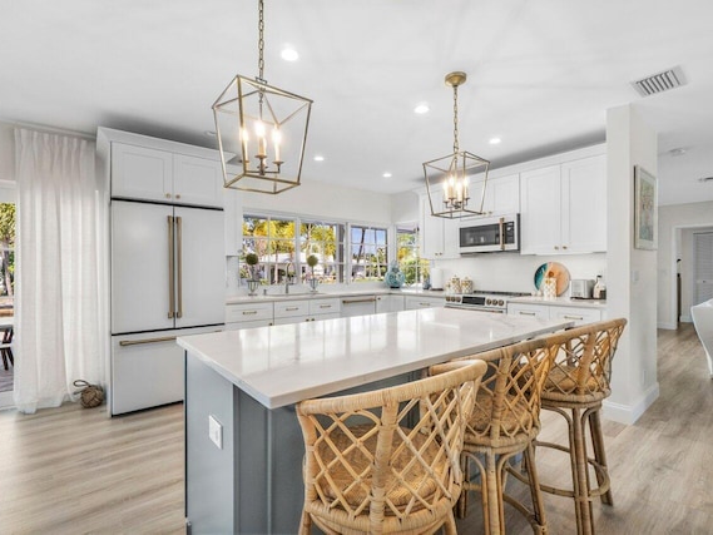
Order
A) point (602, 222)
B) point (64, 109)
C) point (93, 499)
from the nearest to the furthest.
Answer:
point (93, 499), point (64, 109), point (602, 222)

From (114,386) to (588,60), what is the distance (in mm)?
4175

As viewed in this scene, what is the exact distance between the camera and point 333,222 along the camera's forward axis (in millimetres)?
5619

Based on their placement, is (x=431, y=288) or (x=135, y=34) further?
(x=431, y=288)

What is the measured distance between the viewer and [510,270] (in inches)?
187

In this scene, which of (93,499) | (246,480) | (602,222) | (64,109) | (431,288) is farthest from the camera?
(431,288)

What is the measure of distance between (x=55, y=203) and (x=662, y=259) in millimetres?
9532

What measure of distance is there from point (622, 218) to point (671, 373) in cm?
255

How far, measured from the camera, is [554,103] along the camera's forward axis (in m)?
2.92

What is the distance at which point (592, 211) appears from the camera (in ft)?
12.0

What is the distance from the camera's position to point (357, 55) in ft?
7.46

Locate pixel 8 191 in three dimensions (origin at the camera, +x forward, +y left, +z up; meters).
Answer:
(3.42, 3.07, 0.67)

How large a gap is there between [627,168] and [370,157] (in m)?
2.40

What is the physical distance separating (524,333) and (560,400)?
1.09 ft

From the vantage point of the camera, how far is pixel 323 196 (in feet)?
17.9

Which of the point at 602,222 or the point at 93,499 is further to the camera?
the point at 602,222

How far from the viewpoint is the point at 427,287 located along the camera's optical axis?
18.5 feet

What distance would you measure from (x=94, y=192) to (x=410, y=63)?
3.10 m

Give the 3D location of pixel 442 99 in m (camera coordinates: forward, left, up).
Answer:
(2.83, -0.64, 1.25)

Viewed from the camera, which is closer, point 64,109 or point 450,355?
point 450,355

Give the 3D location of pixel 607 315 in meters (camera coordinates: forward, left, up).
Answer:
(3.11, -2.06, -0.39)

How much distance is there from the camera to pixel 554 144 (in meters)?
3.87

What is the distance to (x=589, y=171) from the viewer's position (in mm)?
3637
